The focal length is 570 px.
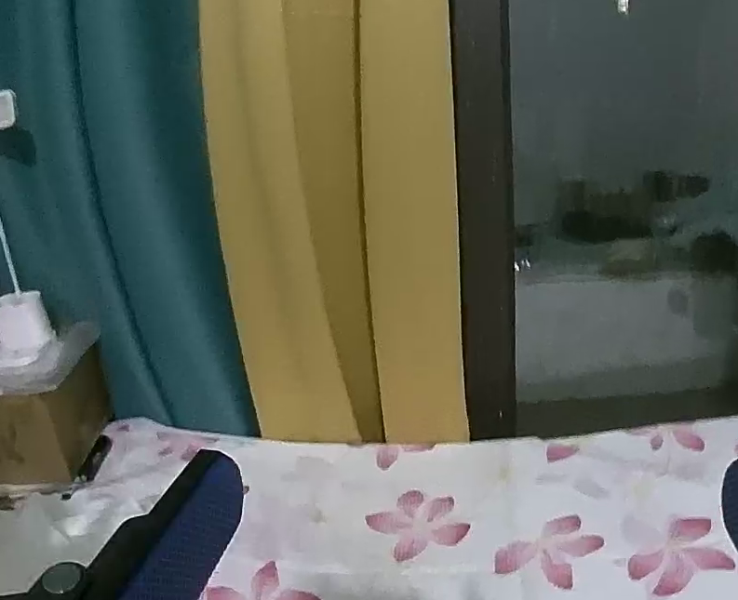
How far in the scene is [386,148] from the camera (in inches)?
20.03

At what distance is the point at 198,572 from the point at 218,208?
0.522 metres

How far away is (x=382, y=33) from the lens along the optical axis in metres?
0.462

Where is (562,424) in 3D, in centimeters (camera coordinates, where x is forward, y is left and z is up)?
(75.5, -26.7, -17.7)

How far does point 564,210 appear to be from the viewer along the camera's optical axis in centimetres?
65.6

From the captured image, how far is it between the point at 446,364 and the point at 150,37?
1.588 ft

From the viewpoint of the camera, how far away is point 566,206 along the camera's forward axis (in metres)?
0.654

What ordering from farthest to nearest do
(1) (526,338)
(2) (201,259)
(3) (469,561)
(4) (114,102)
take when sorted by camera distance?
(1) (526,338)
(2) (201,259)
(4) (114,102)
(3) (469,561)

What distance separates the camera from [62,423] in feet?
2.000

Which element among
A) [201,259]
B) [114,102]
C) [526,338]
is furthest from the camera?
[526,338]

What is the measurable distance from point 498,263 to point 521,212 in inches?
2.77

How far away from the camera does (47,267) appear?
2.391ft

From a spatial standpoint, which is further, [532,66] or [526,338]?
[526,338]

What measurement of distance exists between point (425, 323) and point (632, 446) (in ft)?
0.895

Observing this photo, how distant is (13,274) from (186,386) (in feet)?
1.007

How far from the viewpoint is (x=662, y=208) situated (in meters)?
0.659

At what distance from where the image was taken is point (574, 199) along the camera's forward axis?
2.134ft

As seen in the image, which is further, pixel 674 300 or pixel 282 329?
pixel 674 300

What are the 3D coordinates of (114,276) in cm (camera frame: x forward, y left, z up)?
(63.4, 30.7, 2.7)

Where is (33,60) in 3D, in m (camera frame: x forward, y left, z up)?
(0.586, 0.438, 0.290)

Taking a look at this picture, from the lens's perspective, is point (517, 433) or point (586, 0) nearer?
point (586, 0)

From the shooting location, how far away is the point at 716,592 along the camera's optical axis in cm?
34.9

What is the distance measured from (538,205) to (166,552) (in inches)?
24.85
